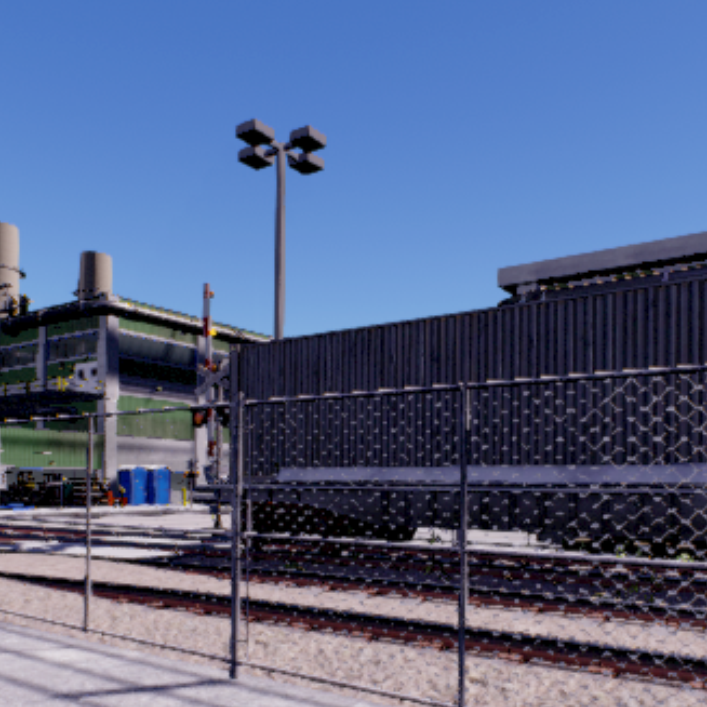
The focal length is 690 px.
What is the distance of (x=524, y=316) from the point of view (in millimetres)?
10200

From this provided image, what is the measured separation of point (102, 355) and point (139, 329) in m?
3.66

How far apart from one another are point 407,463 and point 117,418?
4507 cm

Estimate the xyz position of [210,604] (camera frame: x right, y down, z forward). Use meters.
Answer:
(-1.51, 2.69, 7.19)

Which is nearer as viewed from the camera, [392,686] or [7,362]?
[392,686]

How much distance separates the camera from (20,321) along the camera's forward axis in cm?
5716

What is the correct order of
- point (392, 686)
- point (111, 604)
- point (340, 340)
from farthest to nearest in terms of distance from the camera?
point (340, 340) > point (111, 604) > point (392, 686)

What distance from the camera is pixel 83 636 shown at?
21.9ft

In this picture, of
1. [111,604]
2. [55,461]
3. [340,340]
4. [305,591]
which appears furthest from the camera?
[55,461]

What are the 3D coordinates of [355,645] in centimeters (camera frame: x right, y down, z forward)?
(2, 252, 563)

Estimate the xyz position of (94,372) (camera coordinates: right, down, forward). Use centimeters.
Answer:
(-1854, 195, 5317)

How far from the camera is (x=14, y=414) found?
54340 mm

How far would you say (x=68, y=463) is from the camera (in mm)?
48904

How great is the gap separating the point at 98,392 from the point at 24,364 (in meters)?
10.8

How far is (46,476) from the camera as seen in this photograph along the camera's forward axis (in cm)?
4777

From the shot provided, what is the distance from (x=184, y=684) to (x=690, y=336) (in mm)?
7163

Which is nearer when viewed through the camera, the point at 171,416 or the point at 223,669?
the point at 223,669

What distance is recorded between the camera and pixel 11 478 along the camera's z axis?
1812 inches

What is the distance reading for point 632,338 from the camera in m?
9.09

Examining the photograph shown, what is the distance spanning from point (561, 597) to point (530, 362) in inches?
155

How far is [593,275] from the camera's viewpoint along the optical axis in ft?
91.3

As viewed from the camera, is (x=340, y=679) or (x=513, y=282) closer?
(x=340, y=679)

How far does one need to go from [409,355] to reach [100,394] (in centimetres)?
4449
